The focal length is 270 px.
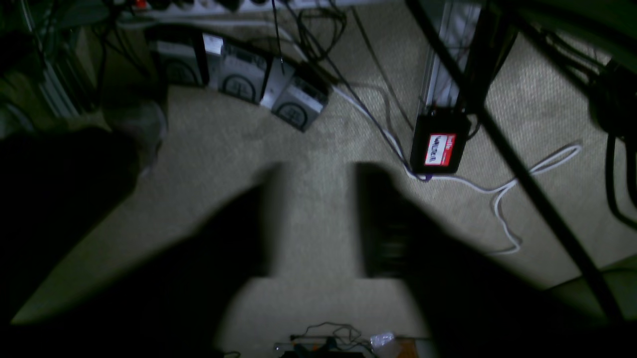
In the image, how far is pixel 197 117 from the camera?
0.639 m

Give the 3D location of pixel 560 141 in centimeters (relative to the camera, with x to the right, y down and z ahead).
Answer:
(56.9, -9.6, 64.3)

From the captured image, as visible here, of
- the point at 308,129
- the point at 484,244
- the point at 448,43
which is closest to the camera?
the point at 448,43

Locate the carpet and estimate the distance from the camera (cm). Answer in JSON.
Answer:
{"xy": [318, 164], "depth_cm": 69.7}

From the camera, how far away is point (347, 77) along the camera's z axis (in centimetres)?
56.7

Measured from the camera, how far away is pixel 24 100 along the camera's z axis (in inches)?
24.92

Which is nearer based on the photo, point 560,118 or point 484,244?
point 560,118

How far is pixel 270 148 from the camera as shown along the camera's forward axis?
68.0 cm

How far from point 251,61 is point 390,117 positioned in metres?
0.320

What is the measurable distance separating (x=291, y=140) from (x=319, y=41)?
9.06 inches

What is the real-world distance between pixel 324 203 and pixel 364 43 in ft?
1.396

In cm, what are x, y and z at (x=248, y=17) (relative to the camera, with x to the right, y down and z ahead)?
(-14.1, -30.6, 49.9)

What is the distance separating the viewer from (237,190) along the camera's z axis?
2.532ft

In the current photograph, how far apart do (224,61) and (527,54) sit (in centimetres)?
60.7

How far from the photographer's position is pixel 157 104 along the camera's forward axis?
0.617 m

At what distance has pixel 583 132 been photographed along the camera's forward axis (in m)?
0.625

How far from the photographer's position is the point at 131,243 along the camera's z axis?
957 mm
